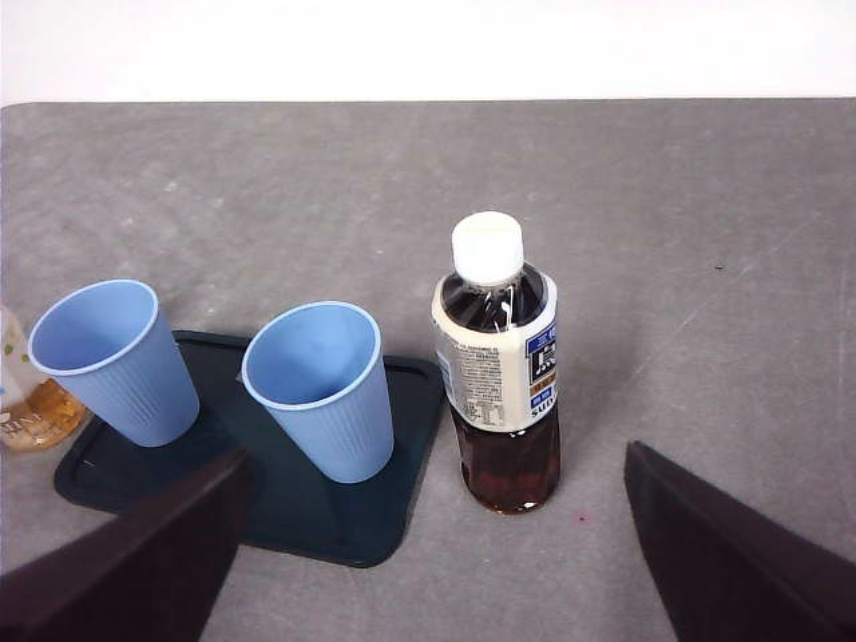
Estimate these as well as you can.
**the dark tray located at (x=310, y=515) less than 0.5 m from the end effector fingertips
Answer in JSON.**
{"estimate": true}

**Determine whether the bottle located at (x=495, y=306) is within 0.34 m of the end-effector fingertips. Answer in JSON.**
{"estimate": true}

**how much to nudge the hand left or right for the label located at (x=498, y=373)
Use meters. Answer in JSON. Use signs: + is left.**
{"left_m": -0.027}

**How much approach distance remains between the fingertips and the label located at (x=498, y=373) in meters? Answer in JSON.**
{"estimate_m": 0.149}

